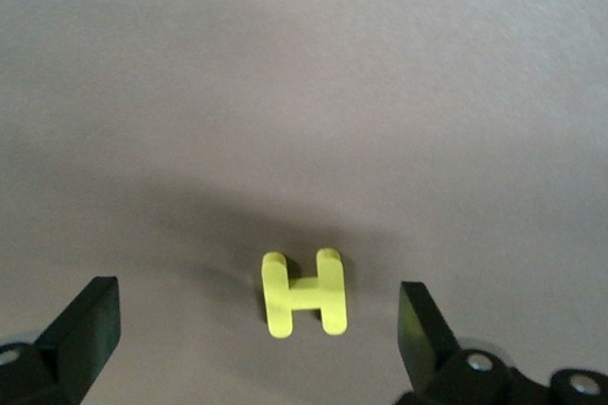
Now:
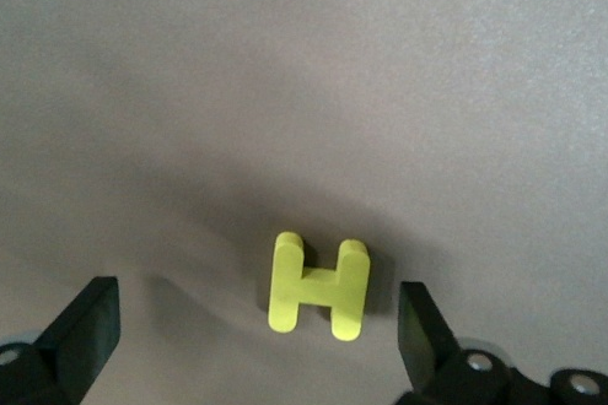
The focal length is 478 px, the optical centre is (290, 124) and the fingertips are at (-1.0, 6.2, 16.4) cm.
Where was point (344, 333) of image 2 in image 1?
[334, 328]
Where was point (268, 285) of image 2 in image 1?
[262, 298]
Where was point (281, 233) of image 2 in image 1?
[266, 254]
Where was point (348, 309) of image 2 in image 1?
[334, 308]
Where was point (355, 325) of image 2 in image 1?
[342, 320]
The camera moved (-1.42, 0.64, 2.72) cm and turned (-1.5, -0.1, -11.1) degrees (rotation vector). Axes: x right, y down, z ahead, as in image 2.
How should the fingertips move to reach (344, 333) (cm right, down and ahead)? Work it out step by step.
Same point in image 1: (334, 328)
Lens distortion: small
With the camera's turn undone = (334, 328) rotated by (1.5, 0.1, 11.1) degrees = (296, 318)
Disparity in x = 296 − 344 = -48 px
Pixels from centre = 296 − 290 = 6 px
Depth = (focal length × move right − pixels from centre × move ahead) / disparity = (478 × (-1.42) − 6 × 2.72) / (-48) = (-678.76 − 16.32) / (-48) = -695.08 / (-48) = 14.5 cm
Right of the camera = (x − centre x) × depth / focal length = (344 − 290) × 14.5 / 478 = 1.6 cm
Down from the camera = (y − centre y) × depth / focal length = (333 − 124) × 14.5 / 478 = 6.3 cm
From the fingertips = (right, down, depth) − fingertips = (1.6, 6.3, 14.5) − (-1.0, 6.2, 16.4) = (2.6, 0.1, -1.9) cm
Between the fingers? maybe
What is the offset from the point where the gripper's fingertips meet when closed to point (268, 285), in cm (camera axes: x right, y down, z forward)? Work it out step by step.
Same point in image 1: (262, 298)
Lens distortion: small
With the camera's turn undone = (262, 298) rotated by (1.5, 0.1, 11.1) degrees = (232, 276)
Disparity in x = 232 − 268 = -36 px
Pixels from centre = 232 − 290 = -58 px
Depth = (focal length × move right − pixels from centre × move ahead) / disparity = (478 × (-1.42) − (-58) × 2.72) / (-36) = (-678.76 − (-157.76)) / (-36) = -521 / (-36) = 14.5 cm
Right of the camera = (x − centre x) × depth / focal length = (268 − 290) × 14.5 / 478 = -0.7 cm
Down from the camera = (y − centre y) × depth / focal length = (285 − 124) × 14.5 / 478 = 4.9 cm
From the fingertips = (right, down, depth) − fingertips = (-0.7, 4.9, 14.5) − (-1.0, 6.2, 16.4) = (0.3, -1.3, -1.9) cm
Between the fingers? maybe
